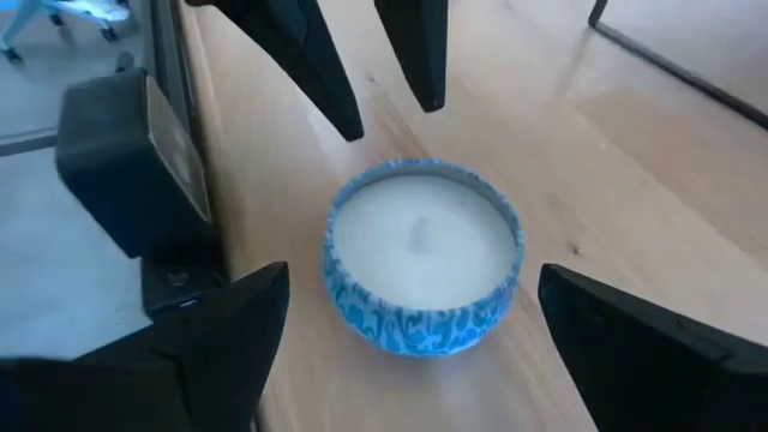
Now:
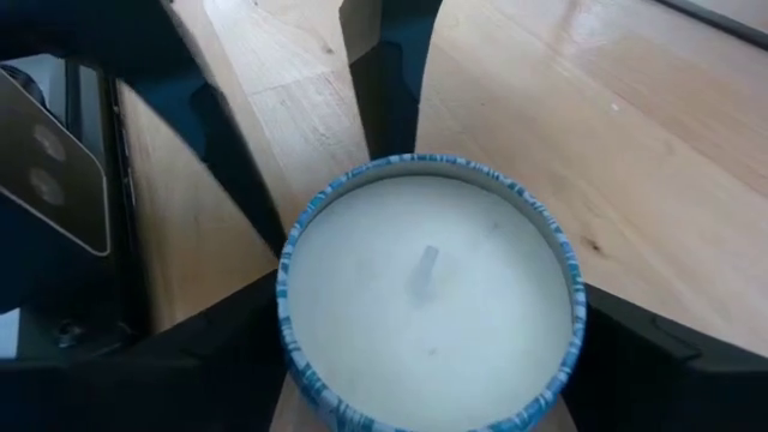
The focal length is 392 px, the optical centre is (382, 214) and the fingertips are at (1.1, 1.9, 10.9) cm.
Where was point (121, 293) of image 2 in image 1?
[214, 252]
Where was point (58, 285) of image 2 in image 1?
[177, 240]
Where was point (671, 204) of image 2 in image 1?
[639, 225]
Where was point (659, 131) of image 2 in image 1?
[636, 168]
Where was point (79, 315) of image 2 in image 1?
[185, 264]
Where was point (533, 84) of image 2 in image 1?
[537, 120]
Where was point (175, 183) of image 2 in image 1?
[248, 176]
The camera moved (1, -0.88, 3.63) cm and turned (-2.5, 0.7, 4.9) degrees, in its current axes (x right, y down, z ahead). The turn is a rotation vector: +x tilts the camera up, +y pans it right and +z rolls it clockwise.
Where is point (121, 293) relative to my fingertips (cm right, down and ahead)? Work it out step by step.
Match in image 1: (214, 252)
Lens distortion: small
With the camera's turn undone = (214, 252) rotated by (2.5, -0.7, -4.9) degrees = (212, 249)
Parallax in x = 212 − 121 = 91 px
Pixels from centre = 212 − 382 = -170 px
Depth = (focal length × move right − pixels from centre × move ahead) / parallax = (392 × 1 − (-170) × 3.63) / 91 = (392 − (-617.1)) / 91 = 1009.1 / 91 = 11.1 cm
Right of the camera = (x − centre x) × depth / focal length = (121 − 382) × 11.1 / 392 = -7.4 cm
Down from the camera = (y − centre y) × depth / focal length = (293 − 214) × 11.1 / 392 = 2.2 cm
From the fingertips = (right, down, depth) − fingertips = (-7.4, 2.2, 11.1) − (1.1, 1.9, 10.9) = (-8.5, 0.3, 0.2) cm
If I closed now, would that point be between the fingertips? no
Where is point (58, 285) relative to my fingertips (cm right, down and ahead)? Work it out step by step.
Match in image 1: (177, 240)
Lens distortion: small
With the camera's turn undone = (177, 240) rotated by (2.5, -0.7, -4.9) degrees = (174, 241)
Parallax in x = 174 − 58 = 116 px
Pixels from centre = 174 − 382 = -208 px
Depth = (focal length × move right − pixels from centre × move ahead) / parallax = (392 × 1 − (-208) × 3.63) / 116 = (392 − (-755.04)) / 116 = 1147.04 / 116 = 9.9 cm
Right of the camera = (x − centre x) × depth / focal length = (58 − 382) × 9.9 / 392 = -8.2 cm
Down from the camera = (y − centre y) × depth / focal length = (285 − 214) × 9.9 / 392 = 1.8 cm
From the fingertips = (right, down, depth) − fingertips = (-8.2, 1.8, 9.9) − (1.1, 1.9, 10.9) = (-9.3, -0.1, -1.0) cm
If I closed now, would that point be between the fingertips? no
